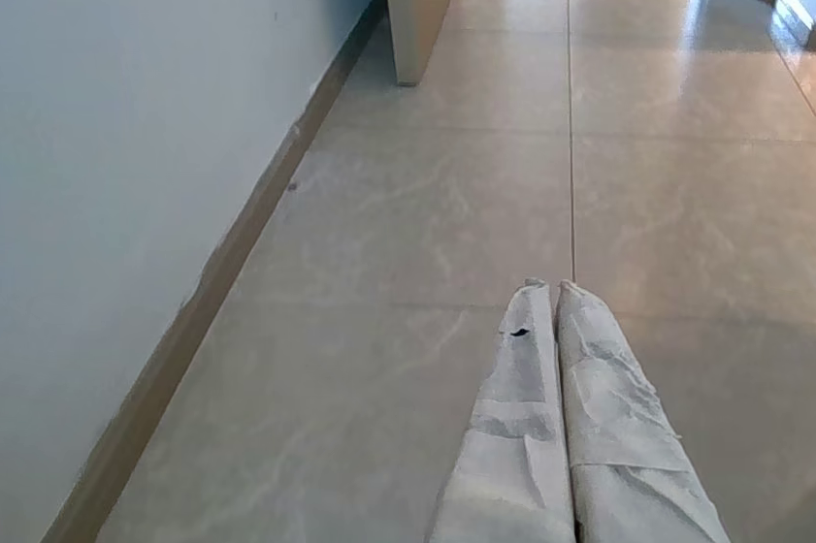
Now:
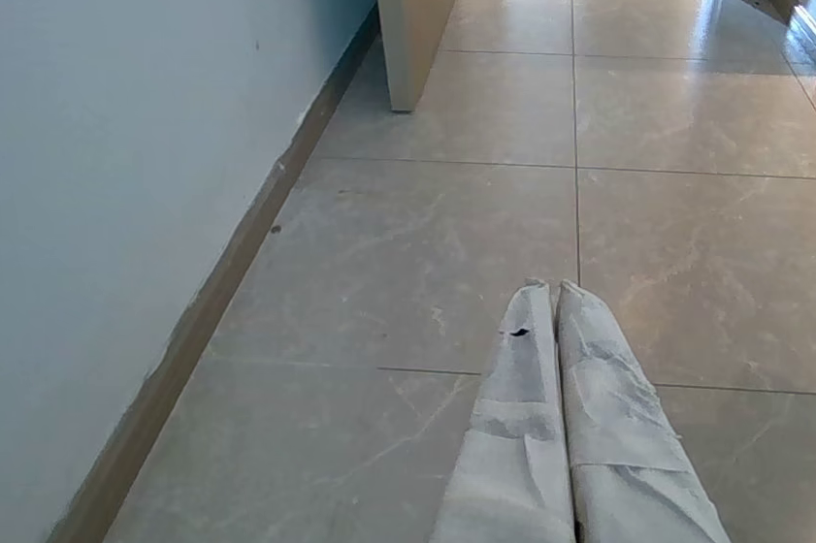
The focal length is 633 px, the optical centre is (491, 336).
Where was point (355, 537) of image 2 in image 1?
[372, 440]
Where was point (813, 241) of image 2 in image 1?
[789, 197]
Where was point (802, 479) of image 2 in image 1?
[772, 394]
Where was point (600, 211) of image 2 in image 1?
[592, 172]
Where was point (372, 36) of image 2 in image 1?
[378, 16]
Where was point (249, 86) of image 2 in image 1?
[269, 53]
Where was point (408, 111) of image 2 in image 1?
[413, 84]
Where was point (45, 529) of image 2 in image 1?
[101, 425]
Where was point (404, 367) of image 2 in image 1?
[413, 303]
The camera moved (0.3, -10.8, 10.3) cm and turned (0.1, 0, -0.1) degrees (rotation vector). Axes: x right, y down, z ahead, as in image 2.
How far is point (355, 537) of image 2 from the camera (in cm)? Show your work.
In image 1: (372, 440)
Lens distortion: small
Corrected for the turn = (372, 440) rotated by (-0.1, 0, 0.1) degrees = (372, 441)
Disparity in y = 441 − 537 = -96 px
Pixels from centre = 441 − 336 = 105 px
Depth = (focal length × move down − pixels from centre × move ahead) ÷ disparity = (633 × (-10.8) − 105 × 10.3) ÷ (-96) = (-6836.4 − 1081.5) ÷ (-96) = -7917.9 ÷ (-96) = 82.5 cm
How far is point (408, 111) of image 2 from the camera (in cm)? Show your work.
In image 1: (413, 84)
Lens distortion: small
Corrected for the turn = (413, 84) rotated by (-0.1, 0, 0.1) degrees = (413, 85)
Disparity in y = 85 − 111 = -26 px
Pixels from centre = 85 − 336 = -251 px
Depth = (focal length × move down − pixels from centre × move ahead) ÷ disparity = (633 × (-10.8) − (-251) × 10.3) ÷ (-26) = (-6836.4 − (-2585.3)) ÷ (-26) = -4251.1 ÷ (-26) = 163.5 cm
